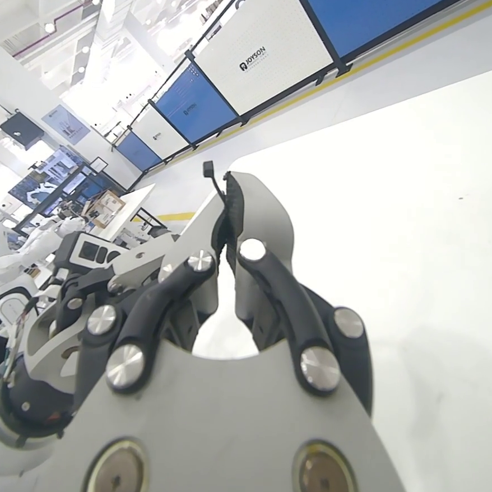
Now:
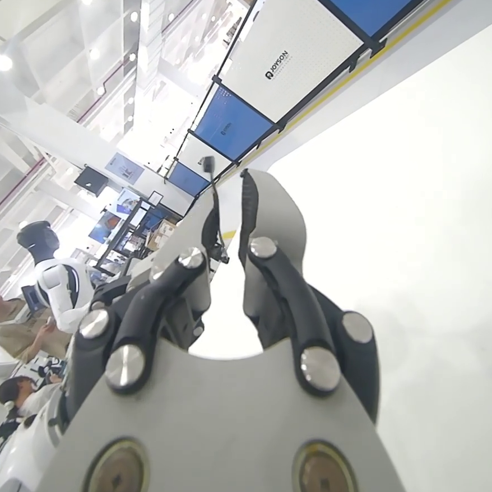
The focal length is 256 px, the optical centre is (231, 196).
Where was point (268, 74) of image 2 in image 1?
[242, 65]
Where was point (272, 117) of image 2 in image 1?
[238, 109]
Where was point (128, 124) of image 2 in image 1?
[77, 75]
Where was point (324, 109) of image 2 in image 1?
[286, 113]
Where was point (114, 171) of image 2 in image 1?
[53, 125]
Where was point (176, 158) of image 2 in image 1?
[129, 127]
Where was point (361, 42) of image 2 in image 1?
[331, 60]
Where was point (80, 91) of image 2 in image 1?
[23, 20]
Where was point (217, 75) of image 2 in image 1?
[191, 51]
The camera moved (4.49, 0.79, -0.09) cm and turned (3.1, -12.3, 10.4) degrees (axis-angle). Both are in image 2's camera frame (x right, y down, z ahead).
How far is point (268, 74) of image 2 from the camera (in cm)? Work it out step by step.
Match in image 1: (242, 65)
Lens distortion: small
Corrected for the turn = (242, 65) rotated by (-3.1, 12.3, -10.4) degrees = (274, 74)
Shift in x = 274 - 268 = 6 px, too small to triangulate
Depth by eye ≈ 259.6 cm
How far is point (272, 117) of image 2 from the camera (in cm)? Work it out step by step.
Match in image 1: (238, 109)
Lens distortion: small
Corrected for the turn = (238, 109) rotated by (-3.1, 12.3, -10.4) degrees = (278, 118)
Shift in x = 278 - 272 = 6 px, too small to triangulate
Depth by eye ≈ 297.6 cm
